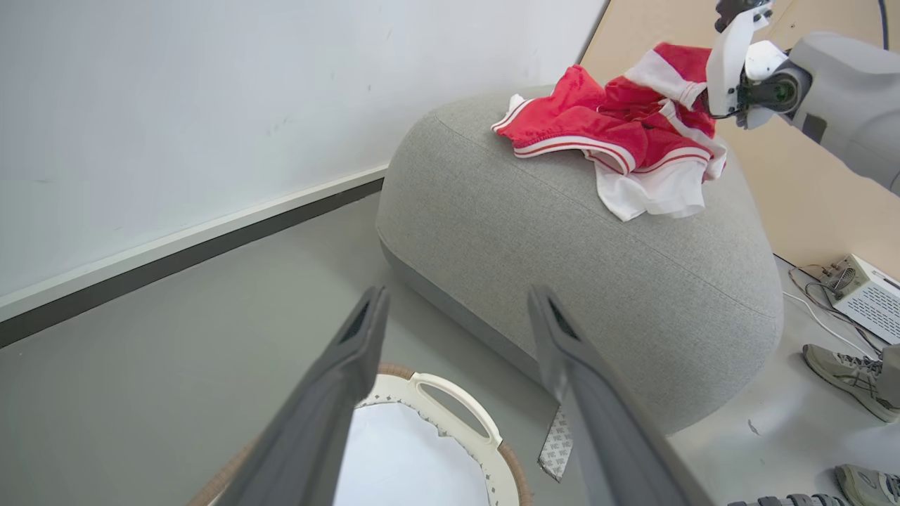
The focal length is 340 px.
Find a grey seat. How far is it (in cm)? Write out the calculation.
Pixel: (562, 246)
Endpoints: (388, 172), (783, 326)
Span in the image = sqrt((783 - 388)**2 + (326 - 172)**2) = 424 px
True span ~ 53.8 cm
Depth = focal length * true span / span in the image = 340 * 53.8 / 424 = 43.1 cm
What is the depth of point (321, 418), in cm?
6.7
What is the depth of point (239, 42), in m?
0.423
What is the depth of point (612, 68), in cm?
137.6
